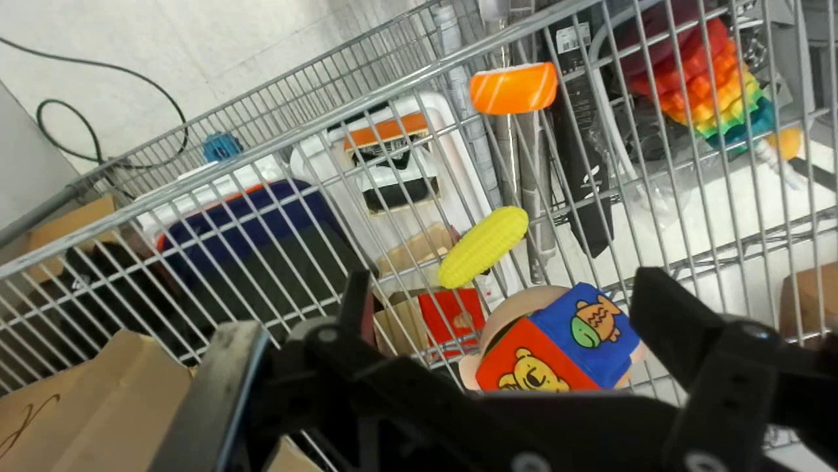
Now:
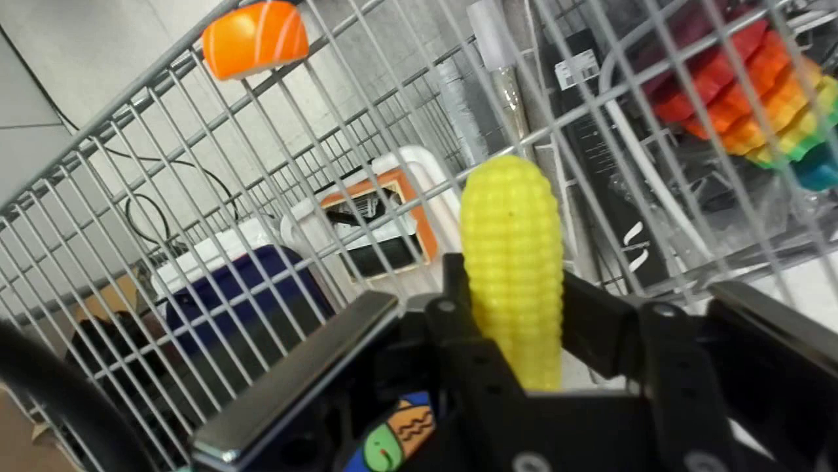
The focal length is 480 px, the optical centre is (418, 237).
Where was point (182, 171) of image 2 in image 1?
[115, 79]
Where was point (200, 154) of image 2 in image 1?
[140, 61]
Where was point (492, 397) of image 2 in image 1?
on the gripper
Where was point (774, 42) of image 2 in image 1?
[729, 45]
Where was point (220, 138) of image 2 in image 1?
[166, 46]
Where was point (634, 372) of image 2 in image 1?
on the gripper
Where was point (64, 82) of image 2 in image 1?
out of view
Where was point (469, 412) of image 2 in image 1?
on the gripper
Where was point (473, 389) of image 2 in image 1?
on the gripper
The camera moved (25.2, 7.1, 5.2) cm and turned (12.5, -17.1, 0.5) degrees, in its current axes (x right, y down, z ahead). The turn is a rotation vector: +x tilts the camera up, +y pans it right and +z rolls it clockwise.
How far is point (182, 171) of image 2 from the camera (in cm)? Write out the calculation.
In image 1: (115, 79)
Lens distortion: small
Corrected for the turn = (115, 79) rotated by (-12.5, 17.1, -0.5) degrees = (295, 203)
Shift in x = 295 - 182 = 113 px
Pixels from centre = 295 - 418 = -123 px
Depth = (focal length * move right - pixels from centre * move ahead) / shift = (480 * 25.2 - (-123) * 5.2) / 113 = (12096 - (-639.6)) / 113 = 12735.6 / 113 = 112.7 cm
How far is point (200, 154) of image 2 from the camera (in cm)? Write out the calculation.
In image 1: (140, 61)
Lens distortion: small
Corrected for the turn = (140, 61) rotated by (-12.5, 17.1, -0.5) degrees = (315, 187)
Shift in x = 315 - 200 = 115 px
Pixels from centre = 315 - 418 = -103 px
Depth = (focal length * move right - pixels from centre * move ahead) / shift = (480 * 25.2 - (-103) * 5.2) / 115 = (12096 - (-535.6)) / 115 = 12631.6 / 115 = 109.8 cm
